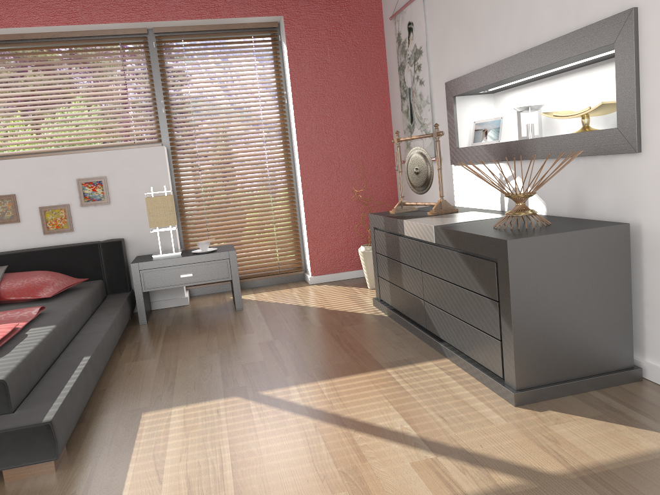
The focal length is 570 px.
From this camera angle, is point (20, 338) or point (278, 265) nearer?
point (20, 338)

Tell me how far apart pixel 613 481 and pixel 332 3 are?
391 cm

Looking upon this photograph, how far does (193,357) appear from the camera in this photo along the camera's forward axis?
3.04m

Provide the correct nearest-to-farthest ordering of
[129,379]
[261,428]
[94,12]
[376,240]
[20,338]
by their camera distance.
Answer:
[261,428] → [20,338] → [129,379] → [376,240] → [94,12]

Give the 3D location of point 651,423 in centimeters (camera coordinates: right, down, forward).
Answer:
(104, 57, 185)

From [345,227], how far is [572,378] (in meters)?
2.73

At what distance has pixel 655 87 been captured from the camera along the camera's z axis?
6.54 feet

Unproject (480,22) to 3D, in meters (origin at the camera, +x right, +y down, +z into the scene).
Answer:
(0.81, -1.21, 3.09)

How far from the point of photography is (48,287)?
3444mm

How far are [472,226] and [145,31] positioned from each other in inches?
123

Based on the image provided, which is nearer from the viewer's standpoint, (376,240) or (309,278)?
(376,240)

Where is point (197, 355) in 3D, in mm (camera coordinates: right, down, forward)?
(-709, 578, 3061)

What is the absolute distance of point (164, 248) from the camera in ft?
14.0

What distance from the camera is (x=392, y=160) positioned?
15.4ft

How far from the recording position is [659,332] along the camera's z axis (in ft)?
6.95

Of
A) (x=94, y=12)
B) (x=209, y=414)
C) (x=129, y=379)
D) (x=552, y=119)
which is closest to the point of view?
(x=209, y=414)

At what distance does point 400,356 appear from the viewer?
8.95 ft

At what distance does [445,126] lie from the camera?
3.68m

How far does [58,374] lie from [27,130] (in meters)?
2.64

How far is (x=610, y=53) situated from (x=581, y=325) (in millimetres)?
1156

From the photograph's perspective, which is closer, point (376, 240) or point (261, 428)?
point (261, 428)

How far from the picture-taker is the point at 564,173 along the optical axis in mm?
2544

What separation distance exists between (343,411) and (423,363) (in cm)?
57
